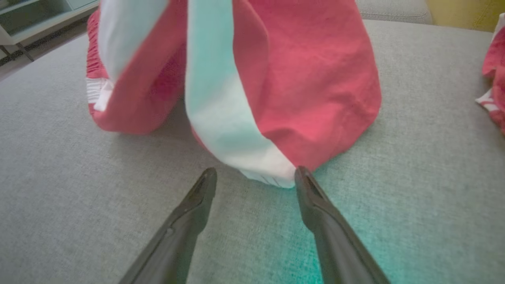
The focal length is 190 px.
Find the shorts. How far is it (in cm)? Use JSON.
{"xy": [316, 78], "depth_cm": 11.9}
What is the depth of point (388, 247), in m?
0.098
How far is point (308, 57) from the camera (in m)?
0.121
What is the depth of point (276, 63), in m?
0.120
